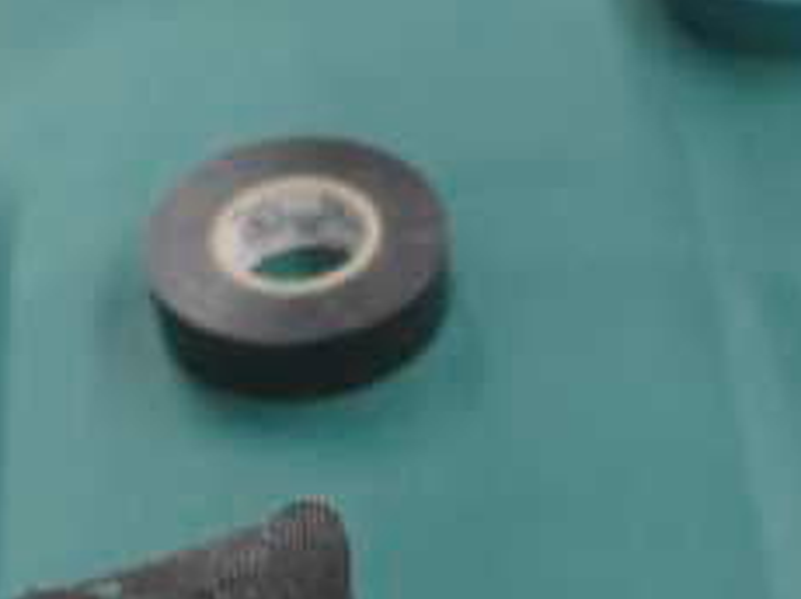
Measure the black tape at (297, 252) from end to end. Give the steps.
Real size ≈ 6.5 cm
Edges: (148, 268), (444, 268)
Size in pixels = 444 - 148 = 296 px
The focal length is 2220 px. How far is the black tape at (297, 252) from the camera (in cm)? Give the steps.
Depth = focal length · real size / size in pixels = 2220 · 6.5 / 296 = 48.8 cm
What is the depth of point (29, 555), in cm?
45.4
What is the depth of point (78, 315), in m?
0.500
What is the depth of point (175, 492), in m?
0.466
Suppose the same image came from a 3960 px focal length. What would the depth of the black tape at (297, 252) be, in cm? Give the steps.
Depth = focal length · real size / size in pixels = 3960 · 6.5 / 296 = 87.0 cm
